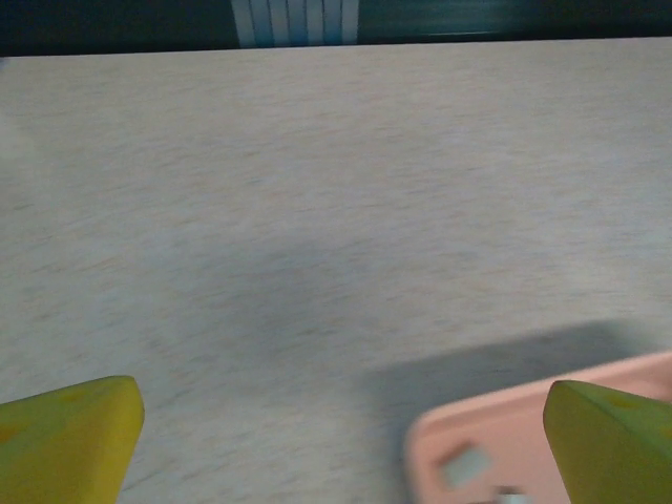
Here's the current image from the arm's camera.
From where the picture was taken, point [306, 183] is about 336 mm away.
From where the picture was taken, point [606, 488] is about 73 mm away.
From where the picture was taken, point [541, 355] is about 259 mm away.
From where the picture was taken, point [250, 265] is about 294 mm away.
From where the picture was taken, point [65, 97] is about 395 mm away.
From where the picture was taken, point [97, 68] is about 420 mm away.
